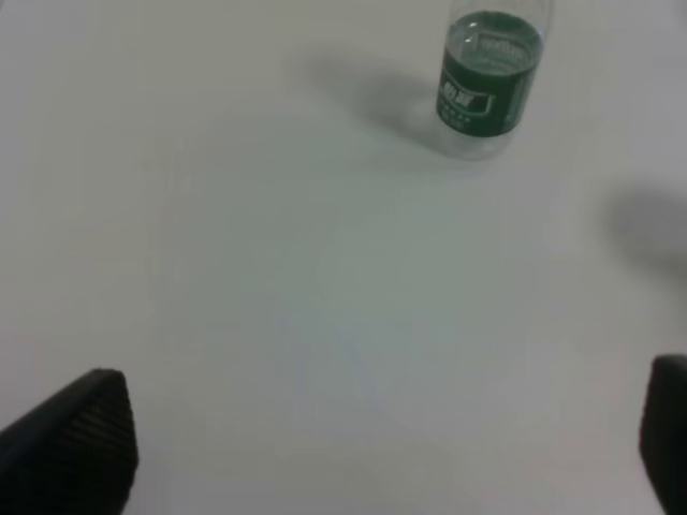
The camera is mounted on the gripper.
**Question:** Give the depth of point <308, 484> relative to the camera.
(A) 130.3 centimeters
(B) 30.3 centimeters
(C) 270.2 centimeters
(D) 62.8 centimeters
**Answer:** B

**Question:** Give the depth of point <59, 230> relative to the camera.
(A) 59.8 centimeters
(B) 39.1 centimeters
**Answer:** B

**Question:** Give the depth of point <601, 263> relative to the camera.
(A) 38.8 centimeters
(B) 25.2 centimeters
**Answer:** A

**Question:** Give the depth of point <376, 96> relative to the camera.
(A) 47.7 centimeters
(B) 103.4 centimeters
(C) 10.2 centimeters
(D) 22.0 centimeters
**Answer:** A

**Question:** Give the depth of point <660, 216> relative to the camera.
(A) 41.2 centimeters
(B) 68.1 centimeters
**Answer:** A

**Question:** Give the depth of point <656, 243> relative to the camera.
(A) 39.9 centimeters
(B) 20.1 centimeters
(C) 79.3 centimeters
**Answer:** A

